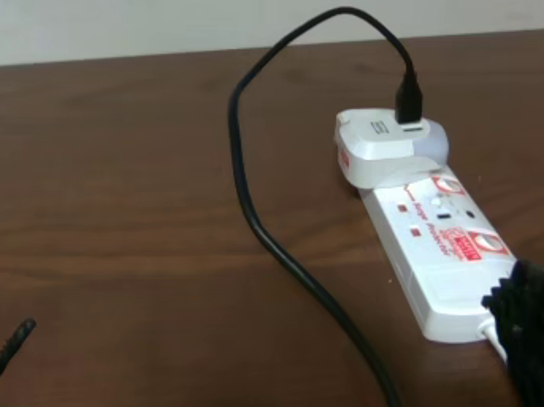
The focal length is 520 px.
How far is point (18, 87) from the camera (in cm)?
56.9
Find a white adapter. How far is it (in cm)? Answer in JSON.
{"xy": [446, 249], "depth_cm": 29.5}
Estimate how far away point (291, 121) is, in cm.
47.6
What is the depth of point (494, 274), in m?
0.279
